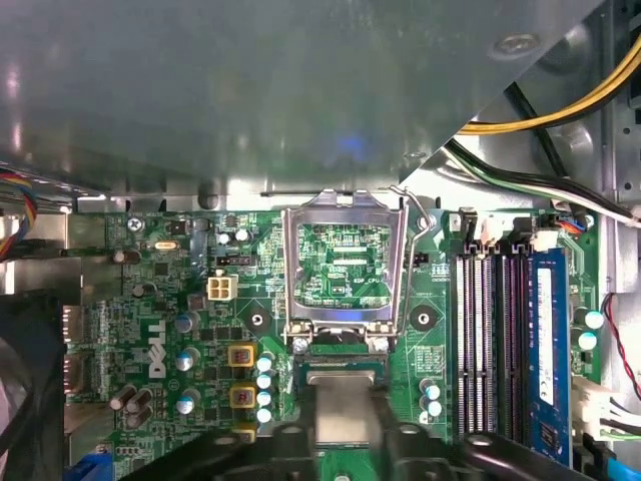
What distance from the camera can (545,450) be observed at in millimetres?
158

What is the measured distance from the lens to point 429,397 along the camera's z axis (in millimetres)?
170

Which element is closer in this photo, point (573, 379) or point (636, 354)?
point (573, 379)

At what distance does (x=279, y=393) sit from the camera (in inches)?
7.04

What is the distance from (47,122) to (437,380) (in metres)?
0.17

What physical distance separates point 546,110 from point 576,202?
50 mm

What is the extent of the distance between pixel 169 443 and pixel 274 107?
168 mm

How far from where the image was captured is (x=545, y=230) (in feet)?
0.52

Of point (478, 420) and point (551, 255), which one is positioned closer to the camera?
point (551, 255)

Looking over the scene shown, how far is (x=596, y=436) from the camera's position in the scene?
155 mm

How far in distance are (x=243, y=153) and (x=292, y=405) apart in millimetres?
118

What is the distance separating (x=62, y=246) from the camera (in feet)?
0.51

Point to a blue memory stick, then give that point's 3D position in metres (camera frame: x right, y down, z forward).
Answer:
(550, 351), at (0.091, 0.042, 0.155)

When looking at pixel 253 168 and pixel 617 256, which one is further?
pixel 617 256

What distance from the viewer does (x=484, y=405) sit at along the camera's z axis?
6.90 inches

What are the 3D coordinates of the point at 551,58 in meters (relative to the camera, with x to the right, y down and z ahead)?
(0.113, -0.091, 0.191)

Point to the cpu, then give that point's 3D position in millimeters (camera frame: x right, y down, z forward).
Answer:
(341, 402), at (8, 59, 150)

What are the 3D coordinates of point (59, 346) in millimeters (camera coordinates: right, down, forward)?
(-85, 33, 128)

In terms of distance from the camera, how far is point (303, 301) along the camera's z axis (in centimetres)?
18.0
